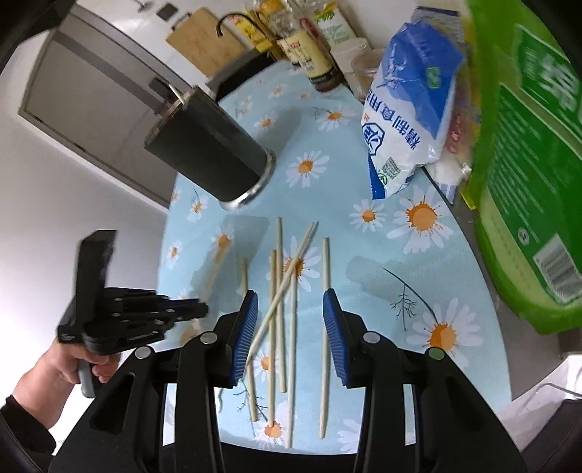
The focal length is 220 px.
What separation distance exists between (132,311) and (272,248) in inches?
7.32

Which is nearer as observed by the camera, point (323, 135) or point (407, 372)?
point (407, 372)

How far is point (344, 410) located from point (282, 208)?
0.23 meters

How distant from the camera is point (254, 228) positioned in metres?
0.29

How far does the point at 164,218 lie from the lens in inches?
66.14

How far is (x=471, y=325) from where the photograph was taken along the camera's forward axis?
11.7cm

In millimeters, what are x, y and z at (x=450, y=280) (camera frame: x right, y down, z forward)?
(128, 31, 141)

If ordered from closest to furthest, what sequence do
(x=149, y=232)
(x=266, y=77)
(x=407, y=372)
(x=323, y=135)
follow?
(x=407, y=372), (x=323, y=135), (x=266, y=77), (x=149, y=232)

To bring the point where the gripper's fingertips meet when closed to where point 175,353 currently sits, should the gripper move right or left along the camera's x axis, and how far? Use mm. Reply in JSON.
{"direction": "left", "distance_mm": 46}

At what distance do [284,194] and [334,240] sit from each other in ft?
0.33

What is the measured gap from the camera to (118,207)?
4.251ft

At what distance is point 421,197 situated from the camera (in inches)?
7.06

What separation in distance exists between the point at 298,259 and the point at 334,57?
25.9 cm

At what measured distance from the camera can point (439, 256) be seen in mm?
153

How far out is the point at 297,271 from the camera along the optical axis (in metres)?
0.23

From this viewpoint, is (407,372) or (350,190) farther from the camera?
(350,190)

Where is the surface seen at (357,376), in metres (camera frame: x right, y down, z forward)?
(0.024, 0.047, 0.065)

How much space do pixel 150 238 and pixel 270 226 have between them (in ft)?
5.28

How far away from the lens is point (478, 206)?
0.452 ft

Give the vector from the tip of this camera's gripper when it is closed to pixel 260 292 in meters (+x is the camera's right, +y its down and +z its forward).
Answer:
(-0.033, 0.020, 0.112)

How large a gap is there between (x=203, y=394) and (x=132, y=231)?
173.8cm

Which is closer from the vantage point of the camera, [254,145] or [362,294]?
[362,294]

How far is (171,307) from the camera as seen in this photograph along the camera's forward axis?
0.713ft

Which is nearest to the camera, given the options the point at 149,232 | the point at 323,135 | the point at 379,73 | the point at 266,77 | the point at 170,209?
the point at 379,73

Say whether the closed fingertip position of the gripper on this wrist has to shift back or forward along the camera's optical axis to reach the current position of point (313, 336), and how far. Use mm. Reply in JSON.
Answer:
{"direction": "forward", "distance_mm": 59}

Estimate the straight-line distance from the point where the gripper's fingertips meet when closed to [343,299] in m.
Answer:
0.08

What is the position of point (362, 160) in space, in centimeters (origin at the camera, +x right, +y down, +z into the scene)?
(8.4, -9.2, 23.2)
